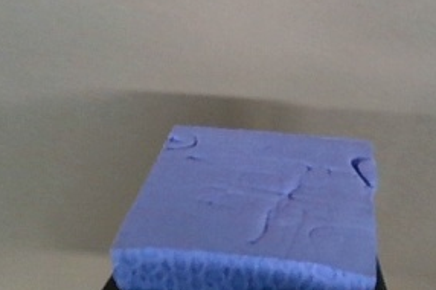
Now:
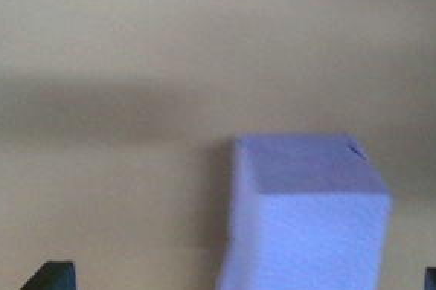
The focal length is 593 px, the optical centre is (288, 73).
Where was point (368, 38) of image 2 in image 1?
out of view
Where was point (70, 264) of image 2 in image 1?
on the gripper
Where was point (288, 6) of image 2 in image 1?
out of view
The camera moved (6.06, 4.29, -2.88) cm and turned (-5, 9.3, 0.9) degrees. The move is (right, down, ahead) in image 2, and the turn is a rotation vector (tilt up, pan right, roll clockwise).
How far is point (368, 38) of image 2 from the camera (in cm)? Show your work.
In image 1: out of view, so can't triangulate
Depth ~ 29.6 cm
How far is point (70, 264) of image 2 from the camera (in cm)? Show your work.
In image 1: it moves with the camera, so can't triangulate
Depth ~ 14.9 cm
